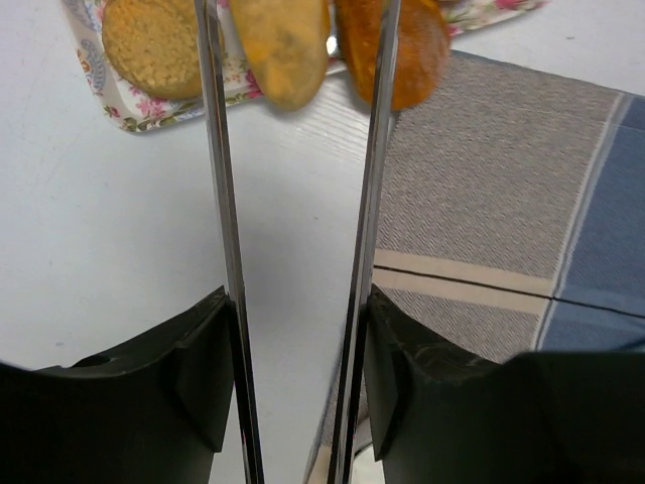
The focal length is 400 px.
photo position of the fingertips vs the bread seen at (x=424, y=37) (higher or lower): lower
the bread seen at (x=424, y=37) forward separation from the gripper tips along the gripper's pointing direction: 0.142 meters
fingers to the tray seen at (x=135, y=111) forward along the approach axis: 0.149 meters
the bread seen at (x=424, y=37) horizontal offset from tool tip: right by 0.064 meters
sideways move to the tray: left by 0.113 meters
